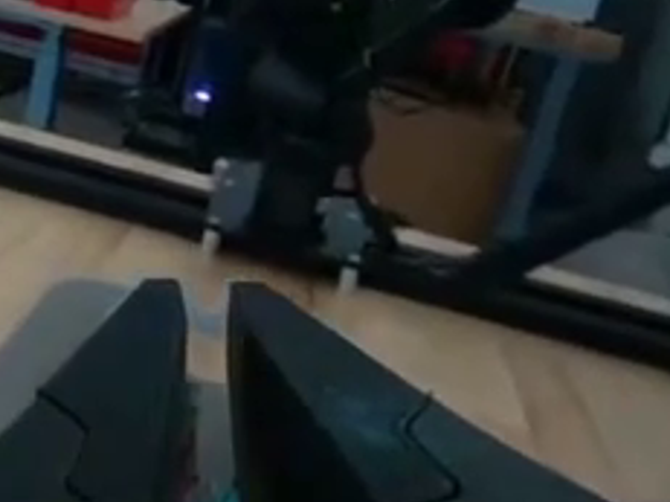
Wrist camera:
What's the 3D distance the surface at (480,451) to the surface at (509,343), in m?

0.659

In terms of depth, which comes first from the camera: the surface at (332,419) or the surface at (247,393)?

surface at (332,419)

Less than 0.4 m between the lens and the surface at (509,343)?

No

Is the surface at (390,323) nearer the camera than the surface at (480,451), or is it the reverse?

surface at (480,451)

